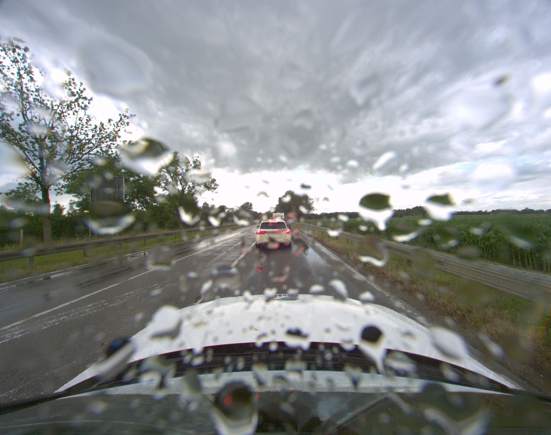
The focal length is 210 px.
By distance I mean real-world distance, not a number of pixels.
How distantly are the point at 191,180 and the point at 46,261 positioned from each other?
2296 centimetres

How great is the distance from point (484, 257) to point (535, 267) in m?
2.23

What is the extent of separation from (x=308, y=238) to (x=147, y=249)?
10.3m

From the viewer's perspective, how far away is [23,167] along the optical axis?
40.0 feet

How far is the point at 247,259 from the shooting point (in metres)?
7.81

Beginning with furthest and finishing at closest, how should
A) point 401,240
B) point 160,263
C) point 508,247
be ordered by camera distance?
point 401,240, point 508,247, point 160,263

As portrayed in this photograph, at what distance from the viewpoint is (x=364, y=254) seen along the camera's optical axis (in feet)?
23.3

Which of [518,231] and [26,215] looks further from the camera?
[26,215]

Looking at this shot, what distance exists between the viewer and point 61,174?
49.5 feet

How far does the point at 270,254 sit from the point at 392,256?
15.8ft

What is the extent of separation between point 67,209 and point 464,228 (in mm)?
40860

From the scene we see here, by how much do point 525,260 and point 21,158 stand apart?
27952 millimetres

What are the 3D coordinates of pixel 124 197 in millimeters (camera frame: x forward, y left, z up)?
(15892, 11981, 1418)

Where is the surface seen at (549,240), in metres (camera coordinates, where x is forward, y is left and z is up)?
(8.04, -10.52, -0.91)

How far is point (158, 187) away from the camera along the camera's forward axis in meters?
26.8

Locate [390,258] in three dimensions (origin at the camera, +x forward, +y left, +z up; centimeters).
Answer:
(673, -364, -137)

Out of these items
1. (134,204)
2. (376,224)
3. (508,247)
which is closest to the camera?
(508,247)

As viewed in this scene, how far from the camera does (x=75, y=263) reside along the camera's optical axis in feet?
25.7

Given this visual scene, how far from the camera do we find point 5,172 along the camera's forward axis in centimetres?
1148

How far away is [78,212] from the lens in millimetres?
31410

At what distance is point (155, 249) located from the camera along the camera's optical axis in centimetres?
1249

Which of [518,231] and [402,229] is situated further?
[402,229]

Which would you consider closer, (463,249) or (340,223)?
(463,249)
